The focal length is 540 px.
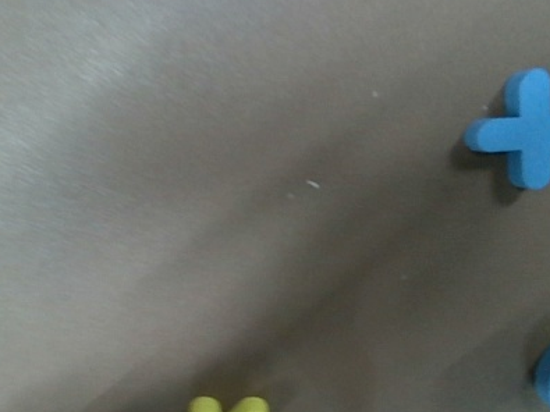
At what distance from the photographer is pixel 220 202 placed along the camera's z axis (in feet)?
0.46

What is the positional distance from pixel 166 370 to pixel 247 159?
62 millimetres

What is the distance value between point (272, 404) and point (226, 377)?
1.6 cm

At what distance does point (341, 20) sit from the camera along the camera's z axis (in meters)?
0.14

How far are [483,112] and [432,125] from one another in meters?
0.01

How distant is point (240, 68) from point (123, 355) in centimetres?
8.2

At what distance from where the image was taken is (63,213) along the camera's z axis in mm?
137

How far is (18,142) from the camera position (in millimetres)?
134

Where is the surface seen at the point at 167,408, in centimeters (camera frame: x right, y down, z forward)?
(-3.0, 5.7, 14.7)

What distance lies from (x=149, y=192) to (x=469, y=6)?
0.10m

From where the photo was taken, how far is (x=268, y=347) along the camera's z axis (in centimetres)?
14.8

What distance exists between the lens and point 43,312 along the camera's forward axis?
140 mm

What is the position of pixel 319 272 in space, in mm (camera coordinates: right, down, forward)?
(12, 18, 146)

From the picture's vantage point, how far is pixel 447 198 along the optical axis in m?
0.15

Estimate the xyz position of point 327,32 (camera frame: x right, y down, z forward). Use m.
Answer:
(0.013, -0.043, 0.139)

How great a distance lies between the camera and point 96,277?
0.14 metres

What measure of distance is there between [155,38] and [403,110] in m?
0.07

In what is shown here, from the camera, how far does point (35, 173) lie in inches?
5.34
